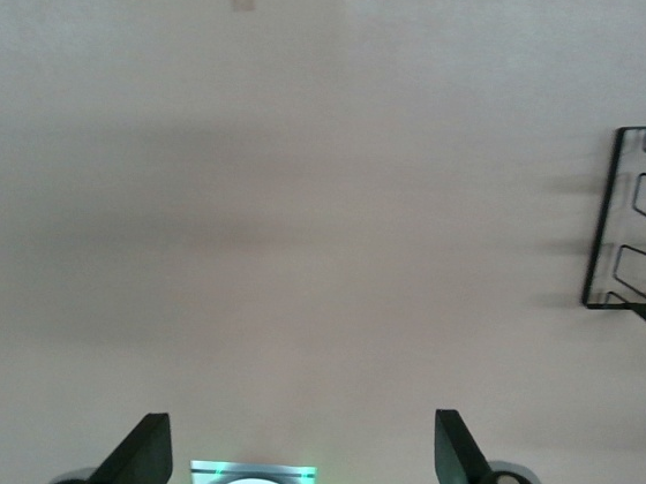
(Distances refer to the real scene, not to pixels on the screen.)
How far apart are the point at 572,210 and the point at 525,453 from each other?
1.268ft

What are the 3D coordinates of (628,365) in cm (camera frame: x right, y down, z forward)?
(42.3, 17.2, 60.0)

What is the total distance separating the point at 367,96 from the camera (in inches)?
19.17

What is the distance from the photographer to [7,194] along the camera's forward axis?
0.540 meters

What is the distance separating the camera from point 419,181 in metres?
0.519

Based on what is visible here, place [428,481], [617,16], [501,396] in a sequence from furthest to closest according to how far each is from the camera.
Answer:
[428,481], [501,396], [617,16]

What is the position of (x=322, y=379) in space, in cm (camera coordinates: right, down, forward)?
(-0.1, 19.4, 62.4)

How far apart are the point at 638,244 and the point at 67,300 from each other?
2.396 ft

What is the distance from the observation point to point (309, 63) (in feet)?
1.566

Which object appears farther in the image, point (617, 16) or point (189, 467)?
point (189, 467)

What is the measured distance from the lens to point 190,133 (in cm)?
50.8

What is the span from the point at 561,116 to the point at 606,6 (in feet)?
0.364

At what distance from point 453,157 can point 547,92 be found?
0.118m

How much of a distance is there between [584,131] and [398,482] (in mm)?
569

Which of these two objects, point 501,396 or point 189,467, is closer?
point 501,396

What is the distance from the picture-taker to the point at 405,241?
546 mm

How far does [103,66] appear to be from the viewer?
0.485 meters

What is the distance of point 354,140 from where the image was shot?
19.85 inches

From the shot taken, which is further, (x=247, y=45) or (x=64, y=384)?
(x=64, y=384)

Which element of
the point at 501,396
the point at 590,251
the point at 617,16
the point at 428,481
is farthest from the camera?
the point at 428,481

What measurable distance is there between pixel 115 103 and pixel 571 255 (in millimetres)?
566

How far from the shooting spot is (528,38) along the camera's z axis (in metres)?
0.460

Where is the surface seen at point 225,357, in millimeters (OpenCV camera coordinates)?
(-134, 160, 616)
